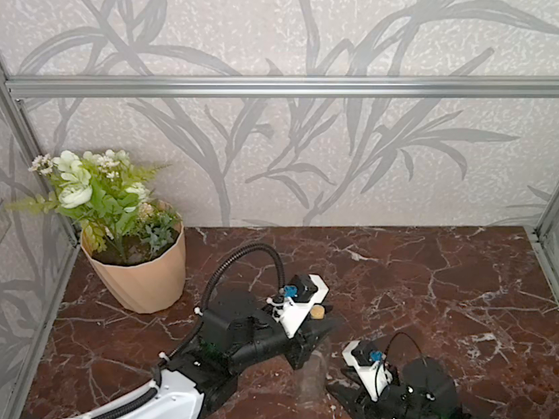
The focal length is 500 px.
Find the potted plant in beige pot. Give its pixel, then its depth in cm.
(134, 243), 103.7 cm
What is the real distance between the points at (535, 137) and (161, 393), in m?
0.96
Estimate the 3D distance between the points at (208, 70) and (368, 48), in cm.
30.9
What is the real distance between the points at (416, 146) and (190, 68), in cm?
50.6
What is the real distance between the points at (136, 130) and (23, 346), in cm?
52.3
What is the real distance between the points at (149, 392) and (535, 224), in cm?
109.1
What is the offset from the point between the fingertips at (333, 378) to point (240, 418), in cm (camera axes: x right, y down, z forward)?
-16.7, 8.8, 6.1
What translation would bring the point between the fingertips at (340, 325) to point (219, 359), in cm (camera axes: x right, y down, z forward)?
-17.2, 3.2, -12.4
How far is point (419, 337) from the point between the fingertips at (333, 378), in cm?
27.0
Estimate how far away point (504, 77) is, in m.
0.97
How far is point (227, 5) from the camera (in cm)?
87.1
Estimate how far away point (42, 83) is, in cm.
95.2
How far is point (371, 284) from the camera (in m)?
1.13
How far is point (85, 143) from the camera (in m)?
1.08
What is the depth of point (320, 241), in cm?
121.8
